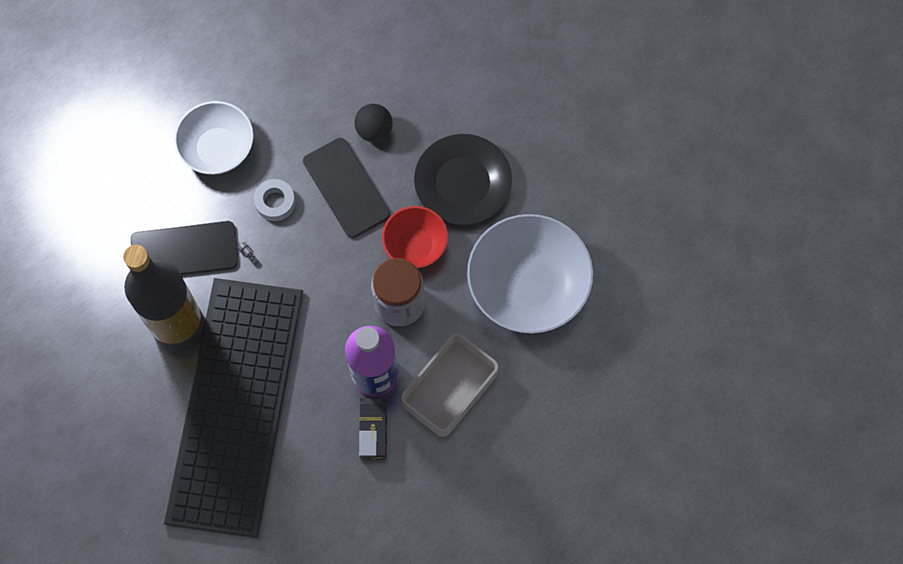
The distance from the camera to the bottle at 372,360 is 1.98 metres.
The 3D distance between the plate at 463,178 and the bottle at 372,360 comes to 0.37 metres.
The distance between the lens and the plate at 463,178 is 2.21 metres.
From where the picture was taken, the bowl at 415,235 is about 2.19 metres away.
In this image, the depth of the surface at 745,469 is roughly 2.08 metres.
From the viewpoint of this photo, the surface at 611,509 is 2.06 metres away.
